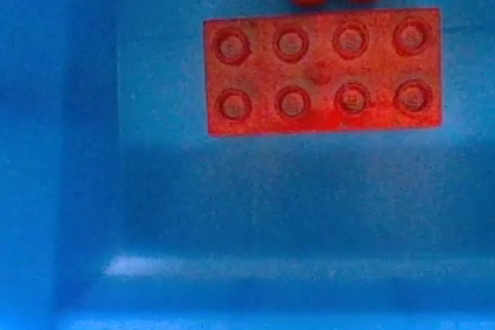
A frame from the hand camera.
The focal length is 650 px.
Estimate the distance from the camera to the small red plastic lego brick @ (362, 68). I need it in inches. A rough figure will do. Answer in JSON. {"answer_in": 7}
I'm wondering whether the small red plastic lego brick @ (362, 68) is less wide than 0.7 inches. Answer in JSON. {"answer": false}
